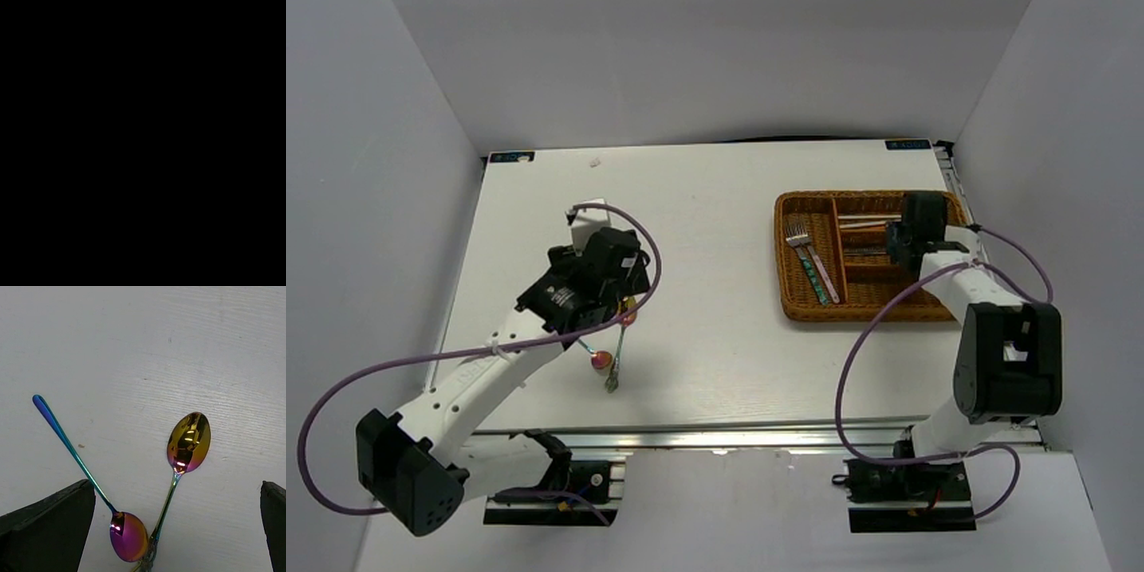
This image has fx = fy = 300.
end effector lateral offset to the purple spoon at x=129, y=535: 0.053 m left
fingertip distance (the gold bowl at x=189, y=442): 0.156 m
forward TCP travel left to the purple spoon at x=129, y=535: 0.046 m
